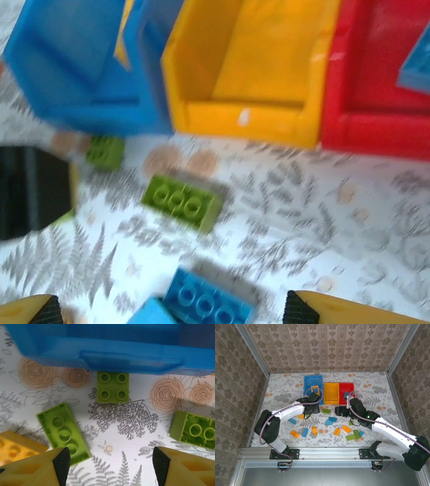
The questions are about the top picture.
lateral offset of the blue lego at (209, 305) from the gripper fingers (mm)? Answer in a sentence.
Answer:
The lateral offset of the blue lego at (209, 305) from the gripper fingertips is 29 millimeters to the right.
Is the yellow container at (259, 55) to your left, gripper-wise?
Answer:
Nope.
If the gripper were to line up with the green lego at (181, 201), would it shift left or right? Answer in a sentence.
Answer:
Relative to the end effector, the green lego at (181, 201) falls on the right.
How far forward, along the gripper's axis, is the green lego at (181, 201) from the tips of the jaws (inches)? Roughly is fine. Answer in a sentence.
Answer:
In the pointing direction, the distance still to close between the jaws and the green lego at (181, 201) is 7 inches.
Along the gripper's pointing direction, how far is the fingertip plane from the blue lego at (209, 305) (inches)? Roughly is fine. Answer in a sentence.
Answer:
In the pointing direction, the distance still to close between the jaws and the blue lego at (209, 305) is 4 inches.
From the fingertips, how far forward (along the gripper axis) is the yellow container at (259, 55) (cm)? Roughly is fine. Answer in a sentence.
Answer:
Along the tool axis, the yellow container at (259, 55) sits beyond the tool tip by 26 centimeters.
